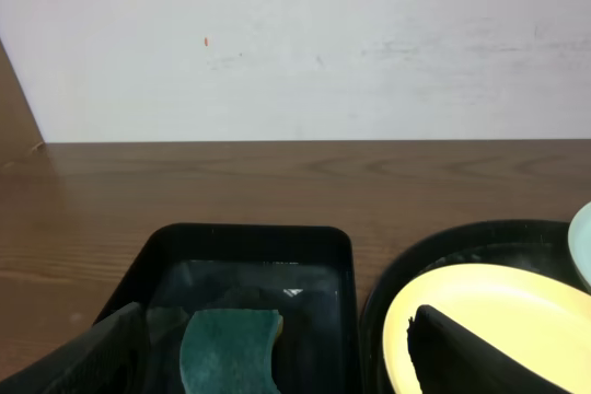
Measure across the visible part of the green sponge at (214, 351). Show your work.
Physical size ≈ 6.3 cm
Edge pixels: (181, 351), (271, 351)
Apparent size = 271 - 181 = 90 px
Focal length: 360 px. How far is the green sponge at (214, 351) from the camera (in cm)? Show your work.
Depth = focal length * physical size / apparent size = 360 * 6.3 / 90 = 25.2 cm
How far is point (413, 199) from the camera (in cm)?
44.3
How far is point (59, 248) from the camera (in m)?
0.40
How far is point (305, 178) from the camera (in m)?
0.50
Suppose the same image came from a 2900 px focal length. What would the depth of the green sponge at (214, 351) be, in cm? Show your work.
Depth = focal length * physical size / apparent size = 2900 * 6.3 / 90 = 203.0 cm
